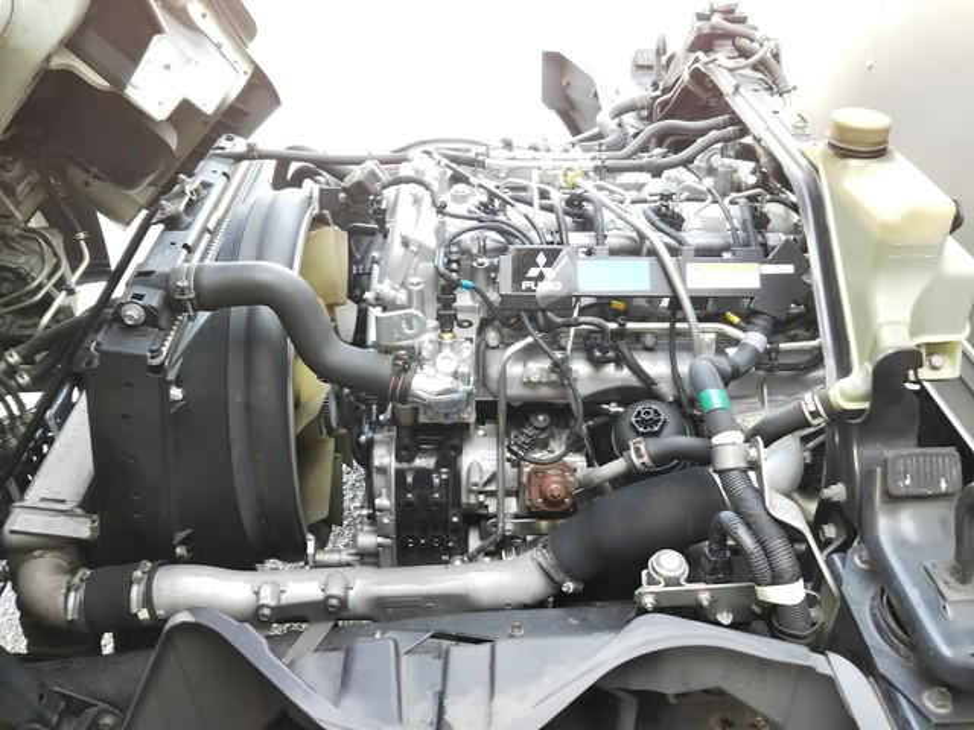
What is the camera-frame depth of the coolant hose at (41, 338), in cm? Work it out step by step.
Edge pixels: (5, 360), (87, 312)
True span across the view ≈ 12.2 cm
Span in the image = √((87 − 5)² + (360 − 312)²) = 95 px
Focal length ≈ 840 px
Depth = focal length × true span / span in the image = 840 × 12.2 / 95 = 107.9 cm
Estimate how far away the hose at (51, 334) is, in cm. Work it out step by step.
Edge pixels: (12, 361), (87, 316)
True span across the view ≈ 11.1 cm
Span in the image = √((87 − 12)² + (361 − 316)²) = 87 px
Depth = focal length × true span / span in the image = 840 × 11.1 / 87 = 107.2 cm
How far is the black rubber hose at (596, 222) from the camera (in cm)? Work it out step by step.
Edge pixels: (588, 193), (603, 245)
True span across the view ≈ 6.3 cm
Span in the image = √((603 − 588)² + (245 − 193)²) = 54 px
Depth = focal length × true span / span in the image = 840 × 6.3 / 54 = 98.0 cm
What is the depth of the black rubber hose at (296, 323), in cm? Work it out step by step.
Edge pixels: (179, 267), (409, 393)
True span across the view ≈ 29.5 cm
Span in the image = √((409 − 179)² + (393 − 267)²) = 262 px
Depth = focal length × true span / span in the image = 840 × 29.5 / 262 = 94.6 cm
